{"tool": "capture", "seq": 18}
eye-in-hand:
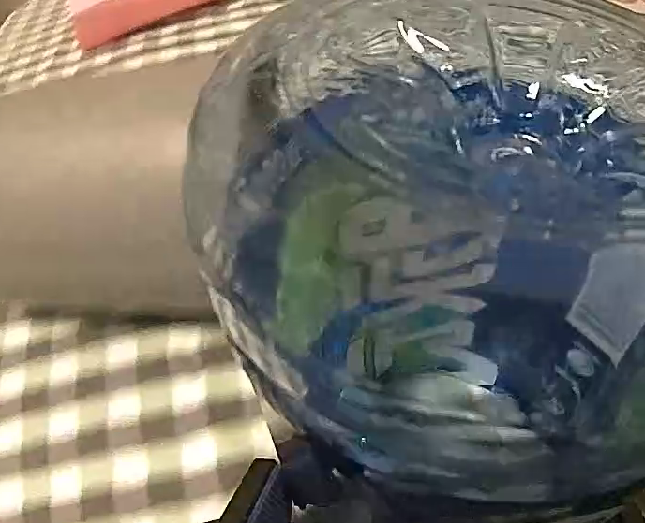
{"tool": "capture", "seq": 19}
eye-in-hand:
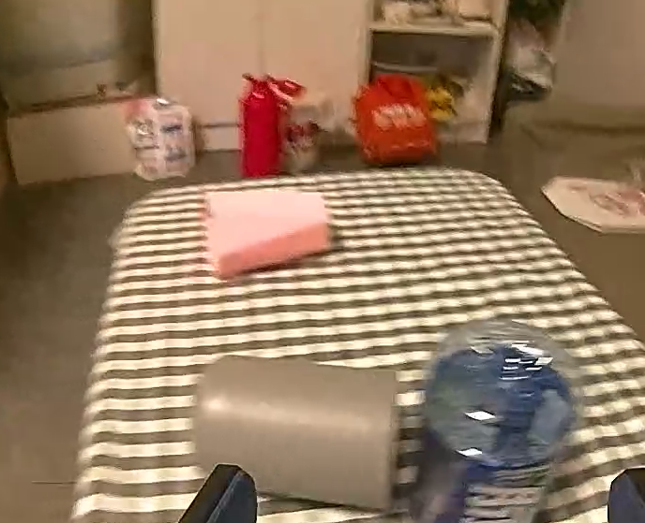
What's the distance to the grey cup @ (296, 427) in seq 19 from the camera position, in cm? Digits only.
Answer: 25.8
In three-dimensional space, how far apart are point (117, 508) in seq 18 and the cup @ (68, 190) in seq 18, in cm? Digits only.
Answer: 7.9
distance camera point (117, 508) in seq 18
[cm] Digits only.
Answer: 13.3
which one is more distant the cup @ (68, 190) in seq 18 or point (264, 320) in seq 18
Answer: cup @ (68, 190) in seq 18
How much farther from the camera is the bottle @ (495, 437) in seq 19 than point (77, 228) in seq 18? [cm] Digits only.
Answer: 7.7
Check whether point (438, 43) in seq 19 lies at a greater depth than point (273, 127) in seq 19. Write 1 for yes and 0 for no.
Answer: 1
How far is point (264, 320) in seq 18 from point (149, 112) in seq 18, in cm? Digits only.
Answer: 9.0
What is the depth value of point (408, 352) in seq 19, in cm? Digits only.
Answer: 38.6
